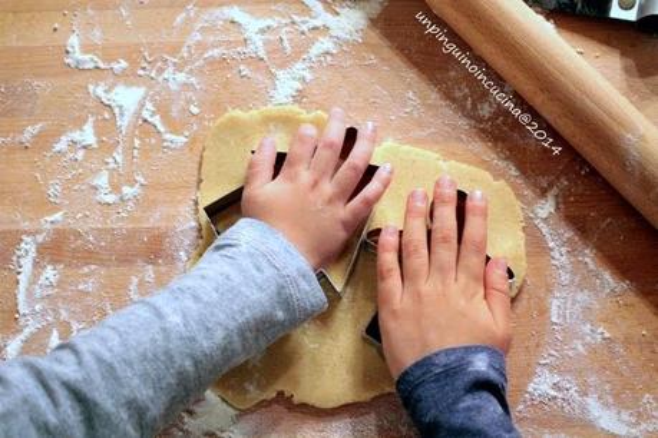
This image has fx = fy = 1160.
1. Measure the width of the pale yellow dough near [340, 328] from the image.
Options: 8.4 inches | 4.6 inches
8.4 inches
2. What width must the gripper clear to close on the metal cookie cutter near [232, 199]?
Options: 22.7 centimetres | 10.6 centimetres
10.6 centimetres
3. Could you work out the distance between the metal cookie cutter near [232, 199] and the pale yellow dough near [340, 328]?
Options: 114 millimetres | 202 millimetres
114 millimetres
